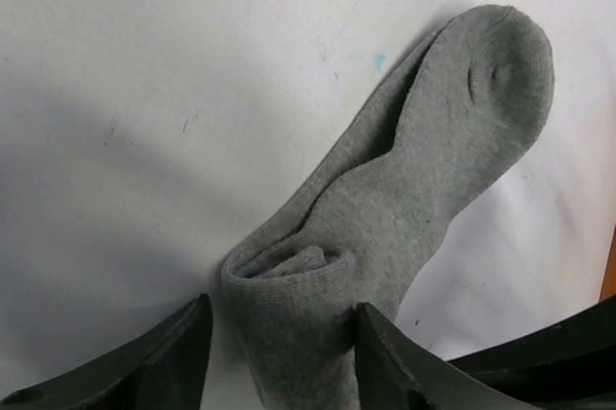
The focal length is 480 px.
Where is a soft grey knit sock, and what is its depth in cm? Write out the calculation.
Position in the image: (458, 112)
Opposite edges: (262, 399), (495, 6)
Span in pixels = √((495 - 262)² + (399 - 6)²) = 457 px
Physical span ≈ 17.1 cm
Distance = focal length · physical span / span in pixels = 480 · 17.1 / 457 = 18.0 cm
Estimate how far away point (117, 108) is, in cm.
11.8
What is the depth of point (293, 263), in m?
0.150
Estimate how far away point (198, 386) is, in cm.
14.2
